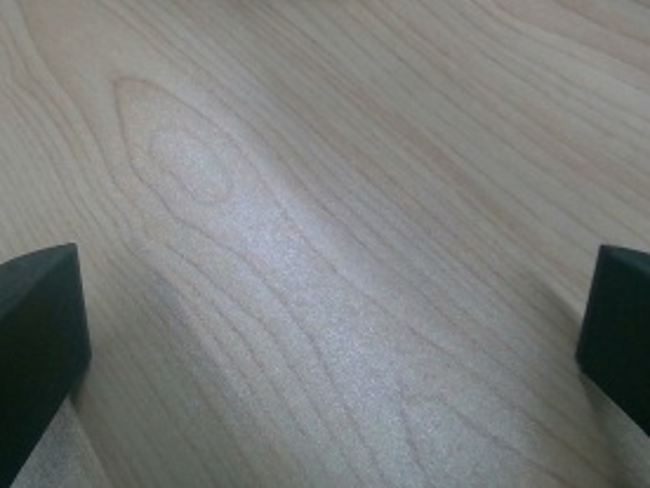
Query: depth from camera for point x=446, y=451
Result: 7.4 centimetres.
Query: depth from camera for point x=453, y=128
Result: 9.8 centimetres.
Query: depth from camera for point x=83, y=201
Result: 8.6 centimetres.
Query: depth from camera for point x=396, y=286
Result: 8.4 centimetres.
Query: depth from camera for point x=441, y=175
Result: 9.3 centimetres.
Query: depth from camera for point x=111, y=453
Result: 7.0 centimetres.
